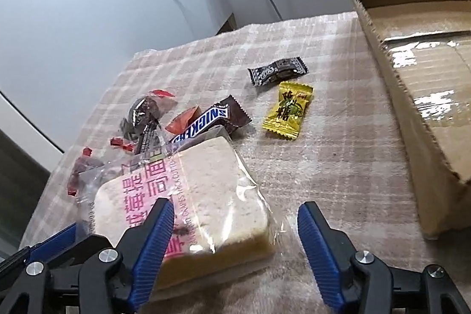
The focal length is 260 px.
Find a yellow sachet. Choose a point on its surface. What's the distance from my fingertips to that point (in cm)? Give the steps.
Where the fingertips would meet: at (234, 210), depth ≈ 12.9 cm
Yellow sachet: at (284, 120), depth ≈ 18.5 cm
Forward = object depth - fingertip depth = 18.5 - 12.9 = 5.6 cm
Right of the fingertips ≈ 3.6 cm
Down from the fingertips ≈ -4.9 cm
Straight-line distance = √(forward² + right² + down²) = √(5.6² + 3.6² + (-4.9)²) = 8.3 cm
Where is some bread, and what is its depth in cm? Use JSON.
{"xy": [221, 208], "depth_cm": 12.6}
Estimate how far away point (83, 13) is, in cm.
35.8
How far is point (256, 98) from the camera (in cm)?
22.3
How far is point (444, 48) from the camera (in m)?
0.157
